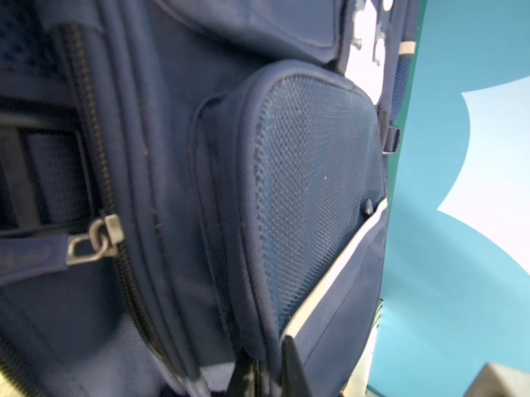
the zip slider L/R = left
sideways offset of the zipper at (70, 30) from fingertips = left 4.6 centimeters
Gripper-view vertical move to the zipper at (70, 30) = up
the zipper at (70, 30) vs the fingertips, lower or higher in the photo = higher
